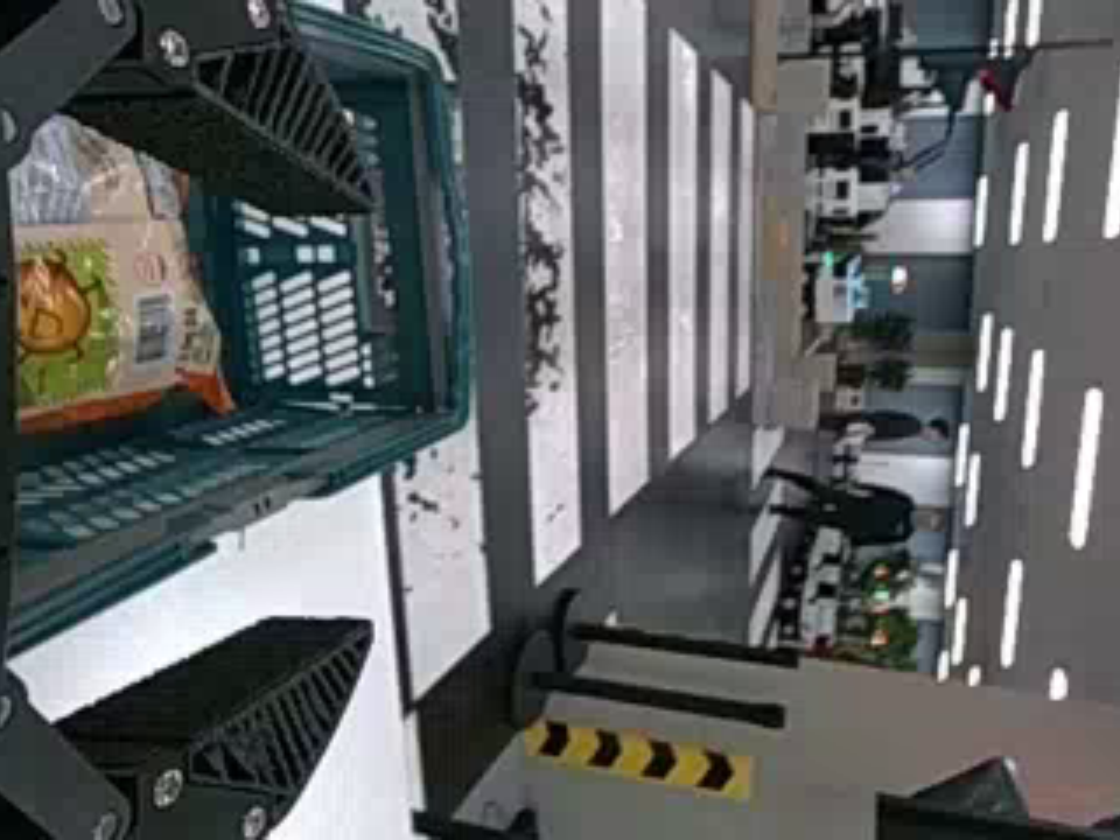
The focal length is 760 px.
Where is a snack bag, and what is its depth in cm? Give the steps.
Location: (117, 330)
Edges: (107, 227), (126, 411)
Span in the image = √((126 - 107)² + (411 - 227)²) = 185 px
Real span ≈ 8.5 cm
Depth = focal length · real span / span in the image = 760 · 8.5 / 185 = 34.9 cm
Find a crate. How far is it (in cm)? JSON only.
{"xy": [337, 292], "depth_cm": 43.7}
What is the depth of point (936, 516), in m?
12.893
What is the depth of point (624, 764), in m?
2.499
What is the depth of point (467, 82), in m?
2.056
